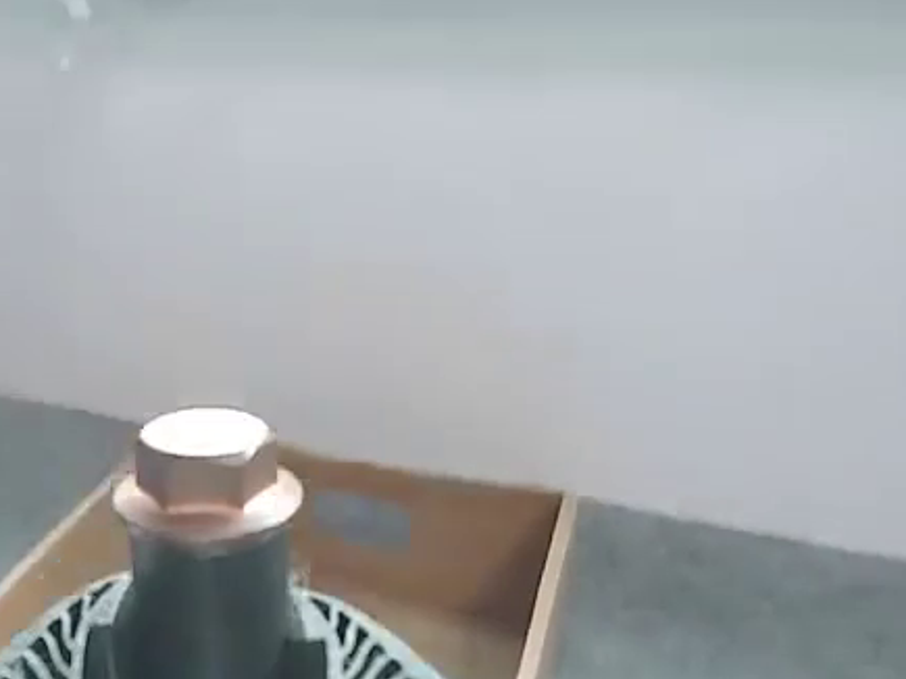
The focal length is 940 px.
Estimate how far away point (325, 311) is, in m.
0.506
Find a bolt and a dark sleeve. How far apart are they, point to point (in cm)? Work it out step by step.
Bolt: at (207, 467), depth: about 10.7 cm
Dark sleeve: at (203, 671), depth: about 11.0 cm
Gap across the image: about 2.4 cm
Depth gap = 11.0 - 10.7 = 0.3 cm
Total distance = sqrt(gap across the image^2 + depth gap^2) = sqrt(2.4^2 + 0.3^2) = 2.4 cm
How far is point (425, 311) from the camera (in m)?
0.481
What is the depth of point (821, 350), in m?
0.407
